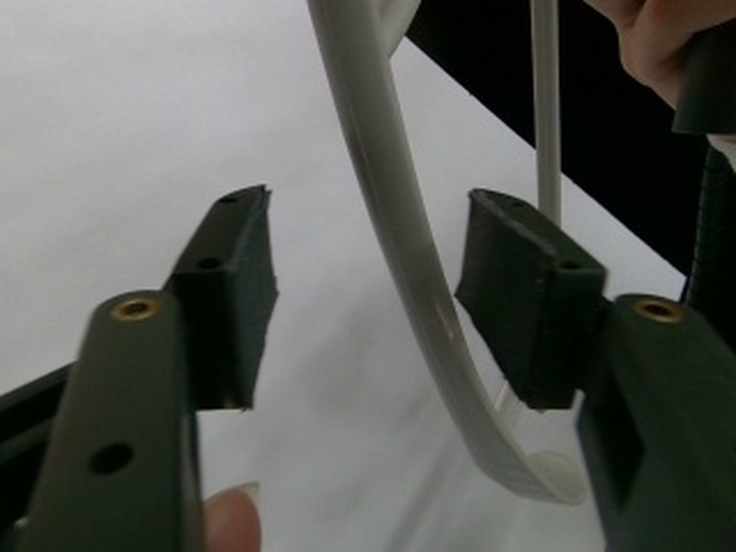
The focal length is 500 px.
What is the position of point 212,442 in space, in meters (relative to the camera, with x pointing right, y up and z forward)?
(-0.064, -0.069, 0.202)

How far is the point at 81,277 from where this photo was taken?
0.21 m

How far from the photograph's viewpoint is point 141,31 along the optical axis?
1.046ft

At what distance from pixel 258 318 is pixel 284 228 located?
0.19 meters

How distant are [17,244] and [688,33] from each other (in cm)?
26.7

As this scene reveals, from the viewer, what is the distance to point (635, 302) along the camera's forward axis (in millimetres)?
84

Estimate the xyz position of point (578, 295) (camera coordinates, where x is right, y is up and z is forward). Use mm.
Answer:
(36, -3, 88)

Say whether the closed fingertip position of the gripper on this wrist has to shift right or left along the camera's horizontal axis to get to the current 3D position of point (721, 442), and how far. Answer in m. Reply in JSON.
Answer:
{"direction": "right", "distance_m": 0.040}

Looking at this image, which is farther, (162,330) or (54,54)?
(54,54)

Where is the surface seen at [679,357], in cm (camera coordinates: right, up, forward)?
(4.3, -1.1, 7.1)

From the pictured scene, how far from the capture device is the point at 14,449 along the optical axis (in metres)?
0.07

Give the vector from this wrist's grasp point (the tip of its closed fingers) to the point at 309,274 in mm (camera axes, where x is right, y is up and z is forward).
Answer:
(-31, -4, 164)

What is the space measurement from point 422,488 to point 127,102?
0.863ft

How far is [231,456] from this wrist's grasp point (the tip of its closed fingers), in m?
0.14

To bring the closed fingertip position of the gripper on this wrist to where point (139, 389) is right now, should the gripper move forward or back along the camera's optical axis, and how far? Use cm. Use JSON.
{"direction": "back", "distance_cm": 4.7}

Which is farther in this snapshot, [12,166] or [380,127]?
[12,166]

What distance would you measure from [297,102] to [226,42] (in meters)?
0.07

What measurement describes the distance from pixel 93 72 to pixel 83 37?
0.03 meters

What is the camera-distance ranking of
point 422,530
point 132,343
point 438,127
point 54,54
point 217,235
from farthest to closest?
1. point 438,127
2. point 54,54
3. point 422,530
4. point 217,235
5. point 132,343

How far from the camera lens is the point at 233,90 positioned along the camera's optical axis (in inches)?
12.85

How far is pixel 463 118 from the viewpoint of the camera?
17.59 inches

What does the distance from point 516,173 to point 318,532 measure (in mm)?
333

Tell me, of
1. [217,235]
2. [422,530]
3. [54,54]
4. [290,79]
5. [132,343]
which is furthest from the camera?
[290,79]

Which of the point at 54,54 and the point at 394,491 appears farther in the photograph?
the point at 54,54

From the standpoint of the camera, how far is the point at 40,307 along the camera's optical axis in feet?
0.65

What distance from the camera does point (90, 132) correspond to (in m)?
0.26

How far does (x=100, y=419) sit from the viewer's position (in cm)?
5.6
